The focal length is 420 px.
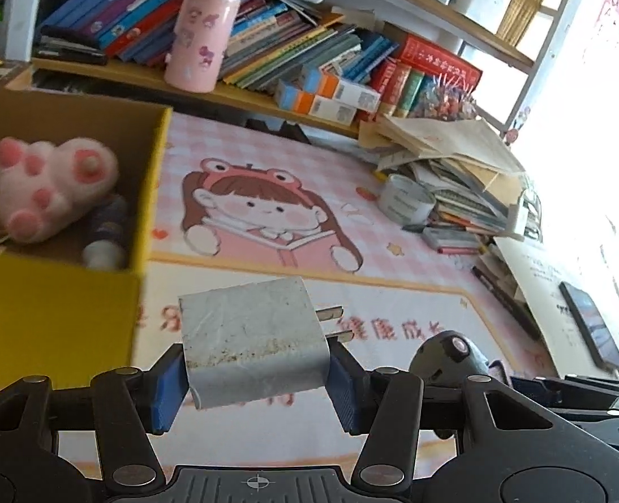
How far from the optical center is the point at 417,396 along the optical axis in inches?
3.52

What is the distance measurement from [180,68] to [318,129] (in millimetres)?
280

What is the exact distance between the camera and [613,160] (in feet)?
4.21

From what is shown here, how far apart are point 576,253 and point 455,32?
2.675 ft

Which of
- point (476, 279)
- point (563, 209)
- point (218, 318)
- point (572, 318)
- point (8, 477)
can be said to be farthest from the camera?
point (563, 209)

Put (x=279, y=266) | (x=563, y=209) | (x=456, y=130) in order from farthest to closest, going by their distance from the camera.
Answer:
(x=563, y=209), (x=456, y=130), (x=279, y=266)

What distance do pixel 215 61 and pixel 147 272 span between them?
1.348 feet

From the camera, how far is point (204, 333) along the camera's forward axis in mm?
133

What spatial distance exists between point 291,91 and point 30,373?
2.035ft

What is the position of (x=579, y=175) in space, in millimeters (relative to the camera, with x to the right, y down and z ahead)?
(985, -269, 1288)

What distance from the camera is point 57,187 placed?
27.3 cm

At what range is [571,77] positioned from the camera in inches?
42.55

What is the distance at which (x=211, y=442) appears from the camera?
0.24 meters

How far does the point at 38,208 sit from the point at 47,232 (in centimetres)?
2.3

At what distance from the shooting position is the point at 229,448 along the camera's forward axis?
0.794 ft

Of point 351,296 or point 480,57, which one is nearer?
point 351,296

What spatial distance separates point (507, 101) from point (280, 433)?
0.88 m

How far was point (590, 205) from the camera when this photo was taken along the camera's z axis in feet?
4.27

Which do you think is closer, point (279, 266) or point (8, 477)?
point (8, 477)

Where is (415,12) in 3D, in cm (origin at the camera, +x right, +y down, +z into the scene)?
(22.2, -47.0, 72.6)

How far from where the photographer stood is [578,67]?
1060mm

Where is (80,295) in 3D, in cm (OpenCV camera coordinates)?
(-9.8, 1.9, 16.2)

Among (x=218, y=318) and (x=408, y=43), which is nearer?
(x=218, y=318)
